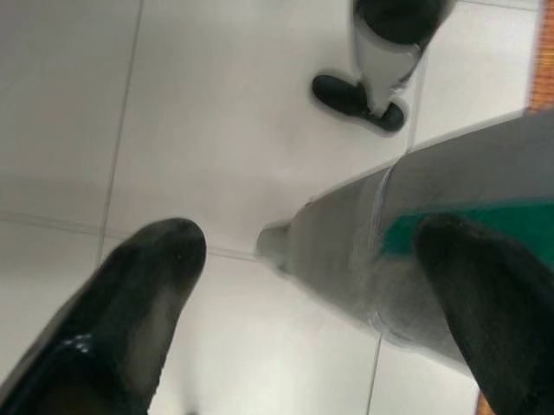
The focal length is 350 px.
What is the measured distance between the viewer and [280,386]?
0.655m

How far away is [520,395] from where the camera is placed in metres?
0.062

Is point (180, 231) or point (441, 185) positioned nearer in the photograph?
point (180, 231)

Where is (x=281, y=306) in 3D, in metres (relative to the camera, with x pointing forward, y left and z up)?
(0.659, -0.003, -0.189)

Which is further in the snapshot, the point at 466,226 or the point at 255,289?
the point at 255,289

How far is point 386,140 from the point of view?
66.2 centimetres

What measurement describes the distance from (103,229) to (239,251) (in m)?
0.266

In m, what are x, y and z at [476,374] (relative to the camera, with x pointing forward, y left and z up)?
(0.076, -0.043, -0.037)

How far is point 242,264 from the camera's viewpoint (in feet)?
2.162

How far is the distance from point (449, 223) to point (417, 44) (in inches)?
11.64

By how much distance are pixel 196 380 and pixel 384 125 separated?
58.9 centimetres

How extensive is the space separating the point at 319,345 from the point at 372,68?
49.5 cm

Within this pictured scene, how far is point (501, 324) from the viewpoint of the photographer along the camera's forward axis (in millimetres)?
66

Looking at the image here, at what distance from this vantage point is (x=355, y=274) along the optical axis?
0.150 m

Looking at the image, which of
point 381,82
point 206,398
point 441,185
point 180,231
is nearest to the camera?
point 180,231

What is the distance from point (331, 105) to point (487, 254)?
61.8 cm

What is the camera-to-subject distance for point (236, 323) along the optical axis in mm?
655

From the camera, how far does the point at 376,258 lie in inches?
5.32

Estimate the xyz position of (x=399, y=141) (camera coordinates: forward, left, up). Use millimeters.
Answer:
(661, -226, 123)

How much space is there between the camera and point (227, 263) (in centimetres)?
65.9

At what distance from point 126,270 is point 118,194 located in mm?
671

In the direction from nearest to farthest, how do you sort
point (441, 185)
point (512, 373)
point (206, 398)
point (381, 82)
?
point (512, 373)
point (441, 185)
point (381, 82)
point (206, 398)

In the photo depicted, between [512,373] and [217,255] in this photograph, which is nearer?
[512,373]
